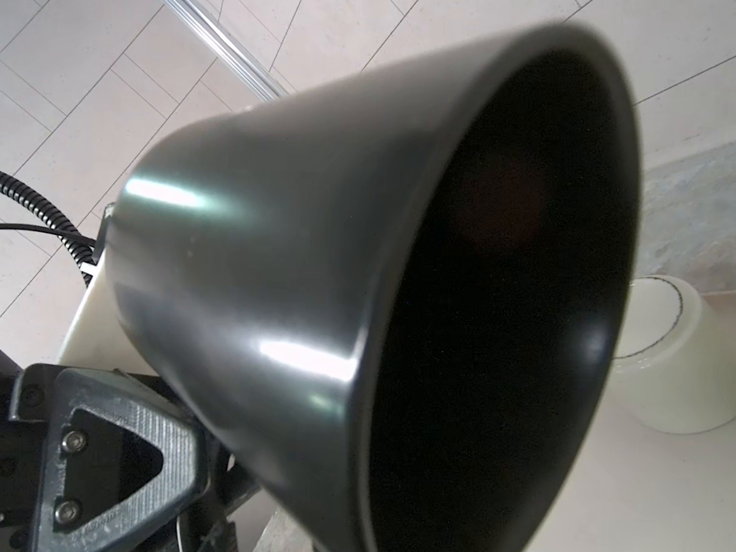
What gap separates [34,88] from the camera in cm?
63.5

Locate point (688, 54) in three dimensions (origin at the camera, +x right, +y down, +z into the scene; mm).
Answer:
(307, -201, 478)

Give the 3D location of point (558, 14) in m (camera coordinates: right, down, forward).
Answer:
(0.198, -0.262, 0.505)

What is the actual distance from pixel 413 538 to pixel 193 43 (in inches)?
35.25

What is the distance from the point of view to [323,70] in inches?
28.71

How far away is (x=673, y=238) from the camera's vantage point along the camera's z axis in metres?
0.466

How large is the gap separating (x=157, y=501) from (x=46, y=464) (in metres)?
0.057

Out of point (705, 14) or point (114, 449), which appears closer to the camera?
point (114, 449)

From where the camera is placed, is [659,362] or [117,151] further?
[117,151]

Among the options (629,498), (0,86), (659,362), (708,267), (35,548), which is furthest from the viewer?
(0,86)

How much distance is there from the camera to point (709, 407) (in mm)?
314

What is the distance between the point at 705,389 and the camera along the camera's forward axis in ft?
1.013

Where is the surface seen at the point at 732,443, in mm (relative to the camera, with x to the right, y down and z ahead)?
(242, 107, 312)

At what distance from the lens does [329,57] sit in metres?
0.701

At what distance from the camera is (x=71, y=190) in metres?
0.646

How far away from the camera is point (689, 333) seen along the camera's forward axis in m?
0.297

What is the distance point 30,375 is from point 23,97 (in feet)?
2.452

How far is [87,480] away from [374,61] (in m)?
0.664

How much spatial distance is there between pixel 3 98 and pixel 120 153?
0.624 ft

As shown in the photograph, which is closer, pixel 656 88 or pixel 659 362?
pixel 659 362

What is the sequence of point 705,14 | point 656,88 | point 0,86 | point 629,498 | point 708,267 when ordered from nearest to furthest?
point 629,498 → point 708,267 → point 705,14 → point 656,88 → point 0,86

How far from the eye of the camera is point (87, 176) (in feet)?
2.168

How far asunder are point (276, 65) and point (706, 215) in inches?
26.25
